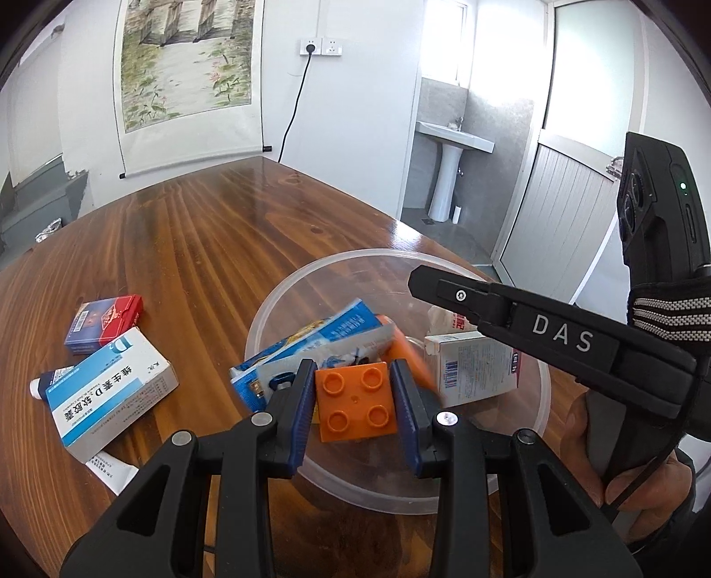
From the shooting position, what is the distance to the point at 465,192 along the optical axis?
1.951 meters

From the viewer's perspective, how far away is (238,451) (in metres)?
0.060

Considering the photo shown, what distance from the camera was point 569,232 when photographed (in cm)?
91.5

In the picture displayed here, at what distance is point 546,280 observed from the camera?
1.109 metres

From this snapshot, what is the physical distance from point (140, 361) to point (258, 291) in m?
0.132

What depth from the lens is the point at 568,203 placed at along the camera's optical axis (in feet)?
2.950

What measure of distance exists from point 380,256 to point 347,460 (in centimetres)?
18.0

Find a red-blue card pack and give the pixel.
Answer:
[104, 322]

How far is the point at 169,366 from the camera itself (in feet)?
0.520

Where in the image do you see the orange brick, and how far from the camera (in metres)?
(355, 401), 0.102 metres

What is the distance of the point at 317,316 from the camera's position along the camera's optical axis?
0.771ft

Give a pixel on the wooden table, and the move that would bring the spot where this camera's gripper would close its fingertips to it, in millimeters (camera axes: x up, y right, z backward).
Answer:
(186, 248), offset (97, -212, -174)

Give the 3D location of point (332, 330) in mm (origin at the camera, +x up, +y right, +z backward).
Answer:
(-18, -10, -145)

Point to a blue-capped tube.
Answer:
[111, 472]

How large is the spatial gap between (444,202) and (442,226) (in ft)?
0.697

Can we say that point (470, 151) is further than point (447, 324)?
Yes

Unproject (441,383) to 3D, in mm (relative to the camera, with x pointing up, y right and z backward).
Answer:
(-54, 56, -159)

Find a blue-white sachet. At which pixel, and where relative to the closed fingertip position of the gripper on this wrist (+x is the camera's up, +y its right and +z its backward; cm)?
[310,342], offset (1.1, -2.1, -1.1)

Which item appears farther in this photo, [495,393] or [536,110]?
[536,110]

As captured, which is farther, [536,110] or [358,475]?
[536,110]

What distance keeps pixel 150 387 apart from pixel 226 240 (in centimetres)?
22.2

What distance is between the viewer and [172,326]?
0.692 ft

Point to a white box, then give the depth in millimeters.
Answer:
[475, 369], 163 millimeters
